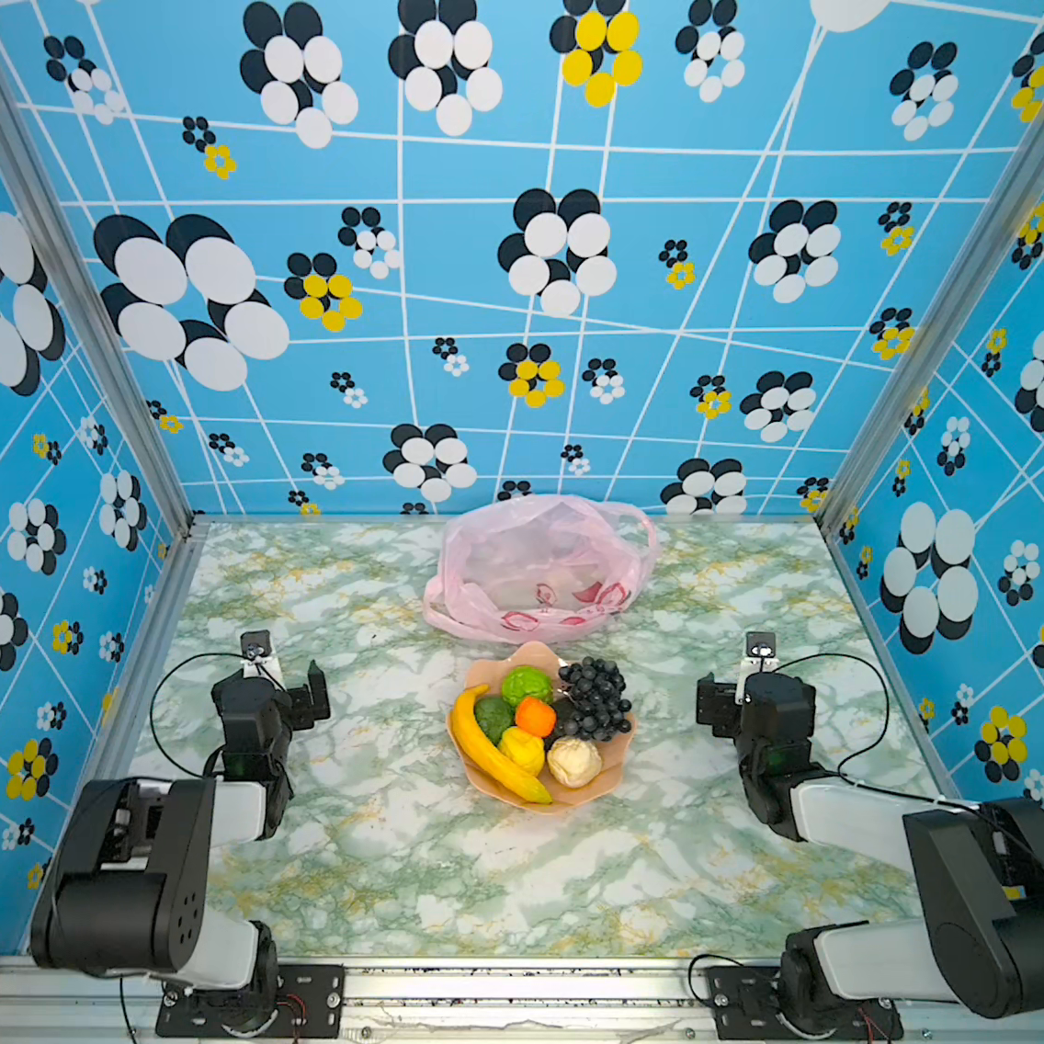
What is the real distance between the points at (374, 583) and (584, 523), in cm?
36.2
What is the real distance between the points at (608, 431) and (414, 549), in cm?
38.5
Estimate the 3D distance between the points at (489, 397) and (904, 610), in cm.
73.8
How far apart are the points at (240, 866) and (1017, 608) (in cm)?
103.2
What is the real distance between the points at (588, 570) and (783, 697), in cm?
47.5
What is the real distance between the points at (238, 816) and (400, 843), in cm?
26.2
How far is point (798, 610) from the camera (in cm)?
110.0
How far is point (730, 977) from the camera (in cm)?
76.1
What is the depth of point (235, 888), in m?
0.831
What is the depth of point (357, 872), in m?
0.844
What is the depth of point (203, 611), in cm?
109.8
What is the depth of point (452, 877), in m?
0.842
